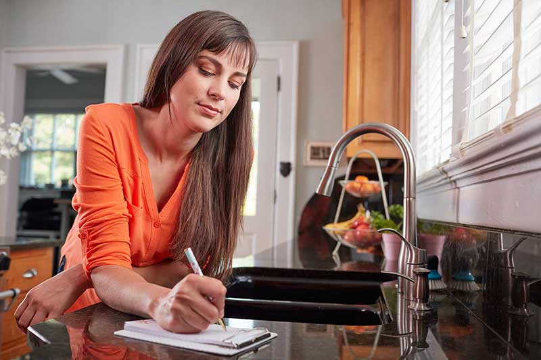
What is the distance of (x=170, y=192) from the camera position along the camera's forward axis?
121cm

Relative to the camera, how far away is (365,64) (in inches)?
116

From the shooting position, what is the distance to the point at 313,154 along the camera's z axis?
3645 millimetres

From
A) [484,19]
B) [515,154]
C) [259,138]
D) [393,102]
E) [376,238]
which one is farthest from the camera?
[259,138]

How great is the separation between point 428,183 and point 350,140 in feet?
1.88

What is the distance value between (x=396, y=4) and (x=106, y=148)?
234 centimetres

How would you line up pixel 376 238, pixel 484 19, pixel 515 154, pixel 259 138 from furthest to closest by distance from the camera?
1. pixel 259 138
2. pixel 376 238
3. pixel 484 19
4. pixel 515 154

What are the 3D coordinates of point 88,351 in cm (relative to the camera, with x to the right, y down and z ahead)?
(-22, 20, 61)

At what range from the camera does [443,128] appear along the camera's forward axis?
61.6 inches

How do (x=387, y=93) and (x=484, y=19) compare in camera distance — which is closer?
(x=484, y=19)

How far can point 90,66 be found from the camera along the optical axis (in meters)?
4.14

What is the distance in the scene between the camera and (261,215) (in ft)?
12.1

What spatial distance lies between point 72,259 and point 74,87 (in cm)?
817

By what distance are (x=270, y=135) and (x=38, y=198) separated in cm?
485

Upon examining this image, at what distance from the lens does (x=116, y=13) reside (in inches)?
159

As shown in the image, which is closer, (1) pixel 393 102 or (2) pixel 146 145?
(2) pixel 146 145

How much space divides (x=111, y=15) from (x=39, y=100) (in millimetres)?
5498

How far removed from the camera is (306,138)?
12.1ft

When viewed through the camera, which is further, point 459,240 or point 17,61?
point 17,61

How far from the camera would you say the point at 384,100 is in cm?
293

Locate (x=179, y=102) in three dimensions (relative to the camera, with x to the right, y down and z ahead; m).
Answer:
(-0.19, -0.16, 1.08)

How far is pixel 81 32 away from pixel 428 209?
3362 millimetres

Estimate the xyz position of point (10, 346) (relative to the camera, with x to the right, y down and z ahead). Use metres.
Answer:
(-1.33, 0.85, 2.62)
